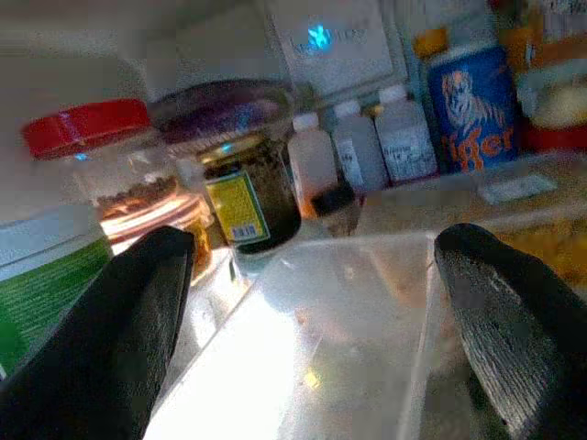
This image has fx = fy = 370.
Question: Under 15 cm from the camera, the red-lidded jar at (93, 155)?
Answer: No

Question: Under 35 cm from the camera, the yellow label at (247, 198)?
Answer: Yes

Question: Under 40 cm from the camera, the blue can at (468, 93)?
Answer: Yes

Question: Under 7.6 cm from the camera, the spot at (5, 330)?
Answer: No

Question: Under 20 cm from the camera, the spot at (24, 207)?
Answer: No

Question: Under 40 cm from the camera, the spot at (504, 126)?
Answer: Yes

